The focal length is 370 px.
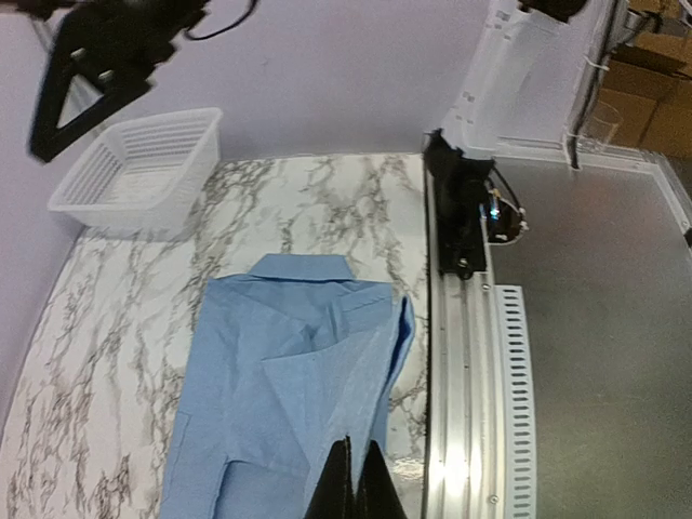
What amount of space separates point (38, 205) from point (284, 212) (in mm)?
519

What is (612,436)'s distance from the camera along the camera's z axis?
0.34m

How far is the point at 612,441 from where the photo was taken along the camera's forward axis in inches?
13.21

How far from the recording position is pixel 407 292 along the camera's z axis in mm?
481

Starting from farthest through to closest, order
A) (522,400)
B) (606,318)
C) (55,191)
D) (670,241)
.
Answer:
(55,191)
(670,241)
(606,318)
(522,400)

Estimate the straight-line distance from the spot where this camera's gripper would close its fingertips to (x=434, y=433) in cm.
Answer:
32.9

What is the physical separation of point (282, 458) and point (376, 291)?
238 mm

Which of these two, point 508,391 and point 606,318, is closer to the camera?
point 508,391

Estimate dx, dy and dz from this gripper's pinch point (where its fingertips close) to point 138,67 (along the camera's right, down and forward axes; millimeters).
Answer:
(-118, -162, 63)

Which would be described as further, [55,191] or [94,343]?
[55,191]

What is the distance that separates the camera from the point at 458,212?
45.1cm

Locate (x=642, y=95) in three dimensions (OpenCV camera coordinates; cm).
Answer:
(163.6, -96.5, 144.9)

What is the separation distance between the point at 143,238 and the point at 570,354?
2.345 ft

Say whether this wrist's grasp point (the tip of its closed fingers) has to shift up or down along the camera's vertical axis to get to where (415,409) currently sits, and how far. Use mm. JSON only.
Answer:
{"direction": "down", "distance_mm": 111}

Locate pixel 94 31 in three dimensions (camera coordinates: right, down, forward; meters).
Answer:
(-0.131, -0.119, 0.126)

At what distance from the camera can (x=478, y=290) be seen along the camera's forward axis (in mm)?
474

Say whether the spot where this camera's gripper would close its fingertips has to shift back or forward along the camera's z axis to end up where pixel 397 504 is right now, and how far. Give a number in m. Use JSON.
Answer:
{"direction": "back", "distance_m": 0.031}

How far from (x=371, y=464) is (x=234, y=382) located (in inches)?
15.24

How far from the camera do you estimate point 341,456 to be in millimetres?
81

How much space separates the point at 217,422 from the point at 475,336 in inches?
13.16

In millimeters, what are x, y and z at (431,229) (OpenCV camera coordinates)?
(119, -56, 539)

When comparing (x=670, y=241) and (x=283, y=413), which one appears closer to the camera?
(x=283, y=413)

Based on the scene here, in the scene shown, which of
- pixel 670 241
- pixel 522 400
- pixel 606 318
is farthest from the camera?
pixel 670 241

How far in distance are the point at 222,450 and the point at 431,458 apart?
0.24 metres

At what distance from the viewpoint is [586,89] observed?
1.623ft

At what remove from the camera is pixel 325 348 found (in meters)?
0.43

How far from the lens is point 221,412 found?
0.40 meters
